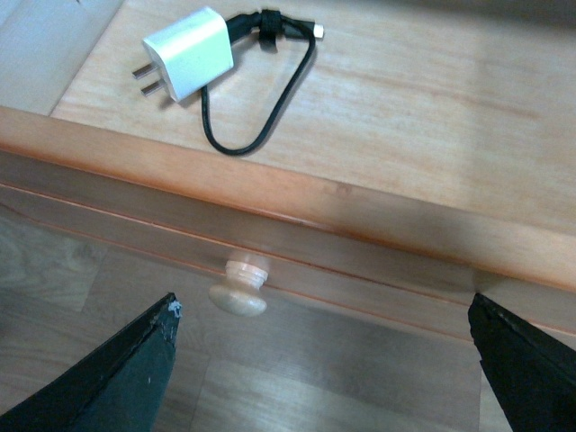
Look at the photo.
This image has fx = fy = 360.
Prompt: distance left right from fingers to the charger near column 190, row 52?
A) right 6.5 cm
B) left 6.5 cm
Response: B

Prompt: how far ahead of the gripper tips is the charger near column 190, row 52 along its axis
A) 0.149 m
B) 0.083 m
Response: A

